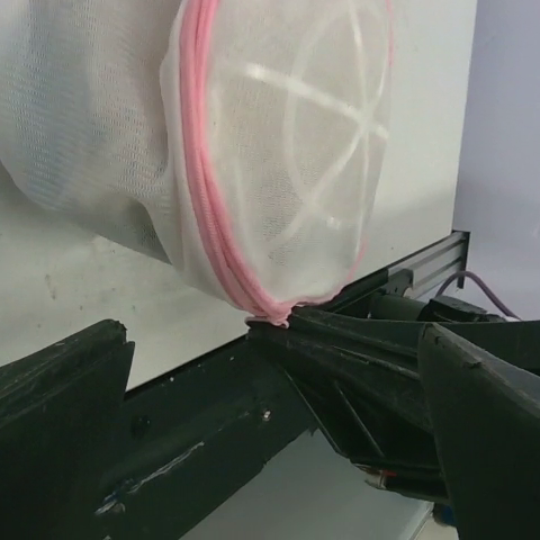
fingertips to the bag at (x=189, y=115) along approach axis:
4.7 centimetres
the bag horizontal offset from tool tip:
2.5 centimetres left
